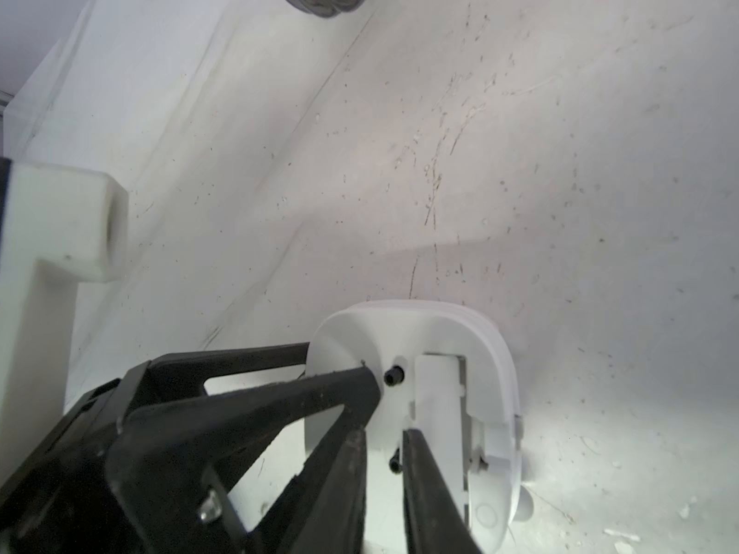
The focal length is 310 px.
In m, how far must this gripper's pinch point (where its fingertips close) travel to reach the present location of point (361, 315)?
0.050

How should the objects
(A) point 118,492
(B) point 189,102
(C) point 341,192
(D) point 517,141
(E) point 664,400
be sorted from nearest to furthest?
1. (A) point 118,492
2. (E) point 664,400
3. (D) point 517,141
4. (C) point 341,192
5. (B) point 189,102

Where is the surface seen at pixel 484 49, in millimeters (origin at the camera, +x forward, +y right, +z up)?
(150, 57, 106)

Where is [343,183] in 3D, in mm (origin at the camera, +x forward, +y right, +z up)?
(187, -15, 53)

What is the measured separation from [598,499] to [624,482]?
0.039 ft

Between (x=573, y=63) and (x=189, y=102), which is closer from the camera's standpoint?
(x=573, y=63)

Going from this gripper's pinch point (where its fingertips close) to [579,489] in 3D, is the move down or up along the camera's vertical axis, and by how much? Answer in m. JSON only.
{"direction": "down", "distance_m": 0.033}

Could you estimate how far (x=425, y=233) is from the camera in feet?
0.529

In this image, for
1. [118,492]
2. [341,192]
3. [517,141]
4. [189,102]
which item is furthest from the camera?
[189,102]

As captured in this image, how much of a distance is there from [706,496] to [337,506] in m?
0.137

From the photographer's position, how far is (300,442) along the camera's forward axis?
0.195 m

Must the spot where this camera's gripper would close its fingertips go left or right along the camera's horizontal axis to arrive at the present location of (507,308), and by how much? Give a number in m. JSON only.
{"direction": "right", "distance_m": 0.060}

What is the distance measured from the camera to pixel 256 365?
0.150 m

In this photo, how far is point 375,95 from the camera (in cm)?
17.9

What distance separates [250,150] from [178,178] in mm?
86

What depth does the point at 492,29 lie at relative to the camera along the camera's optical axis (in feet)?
0.487

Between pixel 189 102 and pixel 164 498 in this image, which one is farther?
pixel 189 102

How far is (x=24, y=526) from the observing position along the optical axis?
0.076 m

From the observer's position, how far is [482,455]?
0.112 meters

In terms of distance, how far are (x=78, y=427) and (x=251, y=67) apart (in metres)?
0.228

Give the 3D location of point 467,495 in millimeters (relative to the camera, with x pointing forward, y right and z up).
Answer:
(111, 35, -73)

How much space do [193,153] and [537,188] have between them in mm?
259

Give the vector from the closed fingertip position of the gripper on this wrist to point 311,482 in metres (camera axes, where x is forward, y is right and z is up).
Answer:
(0.013, -0.024, -0.017)

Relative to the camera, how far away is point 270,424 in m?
0.098

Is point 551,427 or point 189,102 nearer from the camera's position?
point 551,427

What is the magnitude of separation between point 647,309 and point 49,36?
692mm

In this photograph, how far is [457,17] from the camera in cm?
15.7
